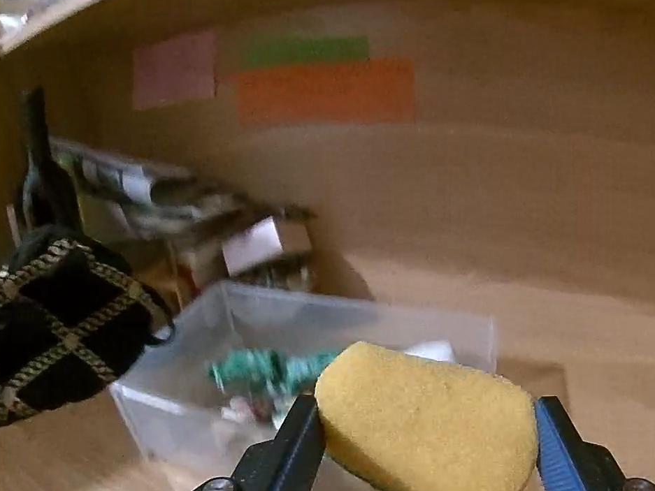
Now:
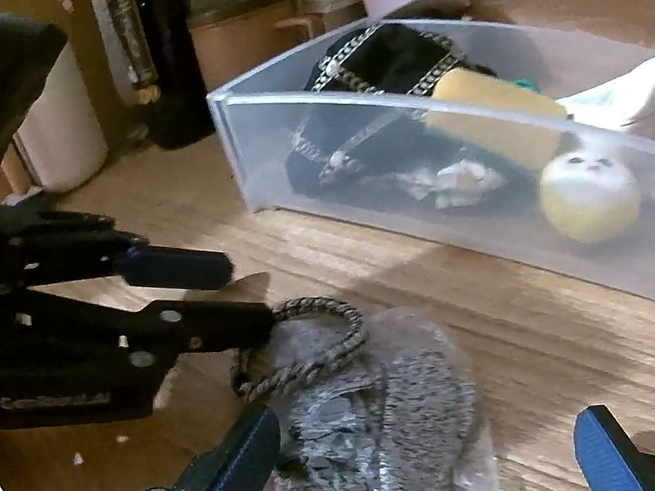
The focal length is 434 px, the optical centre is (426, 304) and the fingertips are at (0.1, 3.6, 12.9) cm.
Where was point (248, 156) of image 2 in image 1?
[139, 420]
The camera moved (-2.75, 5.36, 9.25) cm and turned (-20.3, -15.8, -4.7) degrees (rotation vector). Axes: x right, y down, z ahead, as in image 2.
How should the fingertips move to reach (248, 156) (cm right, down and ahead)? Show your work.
In image 1: (139, 420)
Lens distortion: too large to triangulate
Depth by eye ≈ 20.6 cm
Right of the camera ≈ -9.4 cm
Down from the camera ≈ -7.8 cm
Offset = (right, down, depth) − fingertips = (-9.4, -7.8, 20.6) − (0.1, 3.6, 12.9) = (-9.5, -11.4, 7.7) cm
Between the fingers? no
